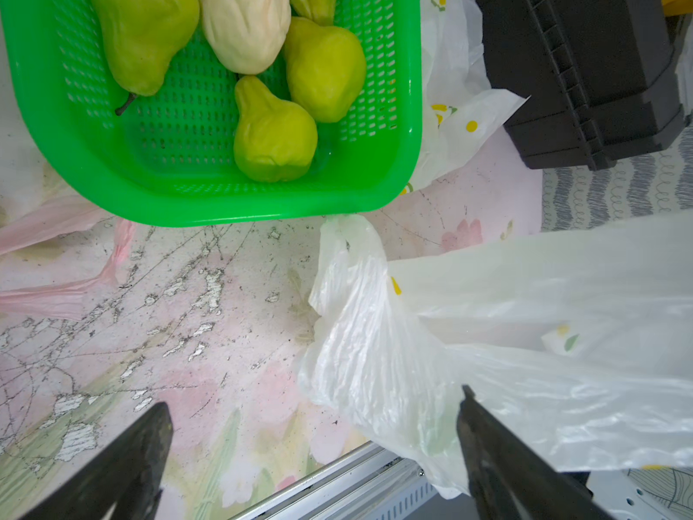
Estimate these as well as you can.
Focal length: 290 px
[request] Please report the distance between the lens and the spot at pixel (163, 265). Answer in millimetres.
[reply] 236
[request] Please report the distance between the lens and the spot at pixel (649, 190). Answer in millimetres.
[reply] 560
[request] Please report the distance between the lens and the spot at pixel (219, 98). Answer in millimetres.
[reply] 249
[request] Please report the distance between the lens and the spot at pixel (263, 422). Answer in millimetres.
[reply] 304
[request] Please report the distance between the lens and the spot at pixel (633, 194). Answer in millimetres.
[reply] 576
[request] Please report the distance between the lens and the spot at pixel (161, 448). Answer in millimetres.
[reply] 86
